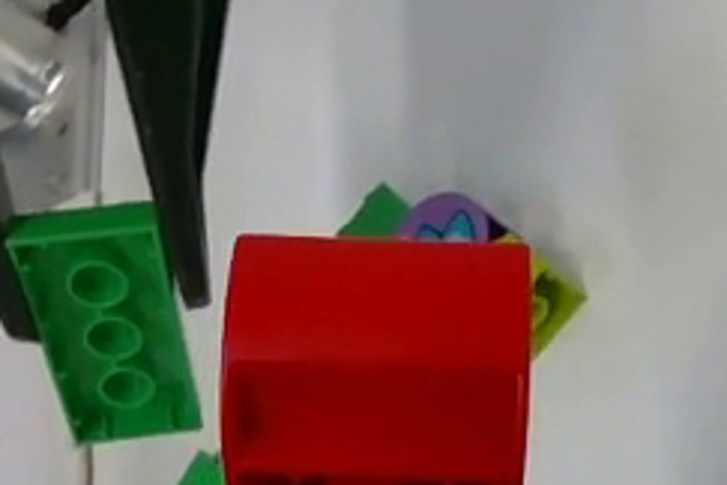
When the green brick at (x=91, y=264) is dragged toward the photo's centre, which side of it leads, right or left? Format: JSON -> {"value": "right"}
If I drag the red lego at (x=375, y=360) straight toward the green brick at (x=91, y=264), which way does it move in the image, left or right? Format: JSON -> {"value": "left"}
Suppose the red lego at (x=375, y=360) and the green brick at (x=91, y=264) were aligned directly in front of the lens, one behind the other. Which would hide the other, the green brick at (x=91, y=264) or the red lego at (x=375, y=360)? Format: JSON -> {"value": "the red lego"}
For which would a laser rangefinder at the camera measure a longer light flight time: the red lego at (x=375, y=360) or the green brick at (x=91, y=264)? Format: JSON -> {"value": "the green brick"}
